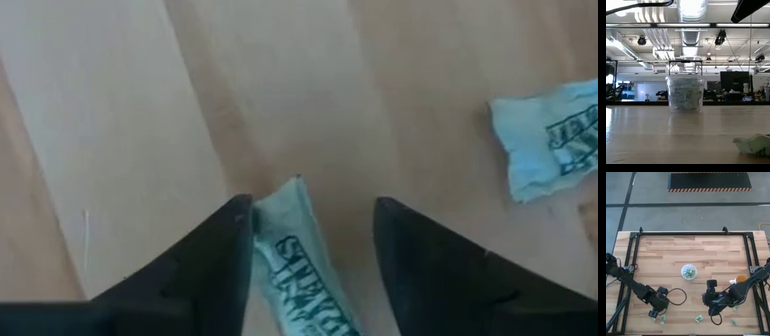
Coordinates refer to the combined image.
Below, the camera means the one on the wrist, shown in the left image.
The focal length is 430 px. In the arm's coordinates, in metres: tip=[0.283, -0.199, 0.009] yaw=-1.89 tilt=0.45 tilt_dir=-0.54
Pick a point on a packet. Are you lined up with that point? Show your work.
Packet: at (296, 275)
Where the gripper would land: (314, 215)
Error right in the picture ≈ -0.004 m
Error up in the picture ≈ -0.015 m
Picture right, in the arm's axes = (cos(yaw), sin(yaw)) = (cos(-1.89), sin(-1.89)) = (-0.314, -0.949)
Picture up, in the arm's axes = (-sin(yaw), cos(yaw)) = (0.949, -0.314)
Move = error right · picture right + error up · picture up = -0.004 · (-0.314, -0.949) + (-0.015) · (0.949, -0.314) = (-0.013, 0.009) m
Target = tip + move = (0.283, -0.199) + (-0.013, 0.009) = (0.270, -0.190) m
Length of the move = √((-0.013)² + 0.009²) = 0.016 m
Lined up (within 0.02 m)? 0.016 < 0.02, so yes
